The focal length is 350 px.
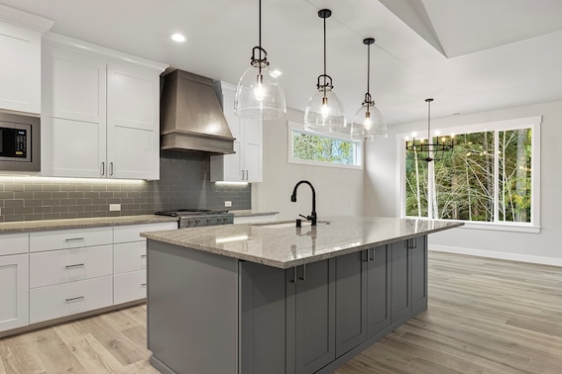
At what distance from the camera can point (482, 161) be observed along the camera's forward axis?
6.36m

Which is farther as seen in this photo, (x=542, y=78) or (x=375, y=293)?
(x=542, y=78)

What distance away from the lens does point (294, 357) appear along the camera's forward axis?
81.2 inches

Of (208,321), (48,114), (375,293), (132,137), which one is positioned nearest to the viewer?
(208,321)

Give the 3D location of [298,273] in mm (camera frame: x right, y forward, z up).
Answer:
(108, 2073, -521)

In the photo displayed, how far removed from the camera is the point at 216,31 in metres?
3.22

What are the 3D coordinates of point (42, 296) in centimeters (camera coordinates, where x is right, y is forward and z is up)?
(-207, 304, -95)

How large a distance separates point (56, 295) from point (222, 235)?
6.32ft

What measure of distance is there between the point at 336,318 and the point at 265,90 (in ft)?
5.42

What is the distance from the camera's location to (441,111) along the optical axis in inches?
243

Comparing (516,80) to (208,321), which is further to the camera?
(516,80)

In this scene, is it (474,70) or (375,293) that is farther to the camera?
(474,70)

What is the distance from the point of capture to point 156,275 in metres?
2.41

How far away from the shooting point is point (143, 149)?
157 inches

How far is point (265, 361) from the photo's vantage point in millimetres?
1889

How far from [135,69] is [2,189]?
1.76 meters

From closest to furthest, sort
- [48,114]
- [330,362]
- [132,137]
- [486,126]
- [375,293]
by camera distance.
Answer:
[330,362] → [375,293] → [48,114] → [132,137] → [486,126]

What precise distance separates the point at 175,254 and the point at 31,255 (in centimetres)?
165

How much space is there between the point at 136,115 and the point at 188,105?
24.1 inches

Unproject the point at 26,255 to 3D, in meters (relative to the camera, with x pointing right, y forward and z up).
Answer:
(-2.14, 2.96, -0.58)

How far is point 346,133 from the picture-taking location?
703 centimetres

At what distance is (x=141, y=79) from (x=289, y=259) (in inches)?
129

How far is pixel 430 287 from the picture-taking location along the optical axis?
429cm
